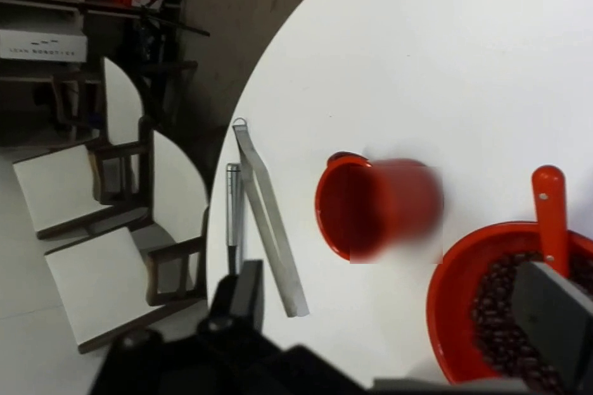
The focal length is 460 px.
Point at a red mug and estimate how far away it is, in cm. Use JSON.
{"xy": [393, 211], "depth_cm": 38.3}
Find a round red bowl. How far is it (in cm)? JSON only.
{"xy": [498, 240], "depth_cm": 37.0}
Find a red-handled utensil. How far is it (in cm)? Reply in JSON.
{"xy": [548, 176], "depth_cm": 28.7}
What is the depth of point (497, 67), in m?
0.367
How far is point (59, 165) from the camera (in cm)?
212.0
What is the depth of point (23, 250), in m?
1.848
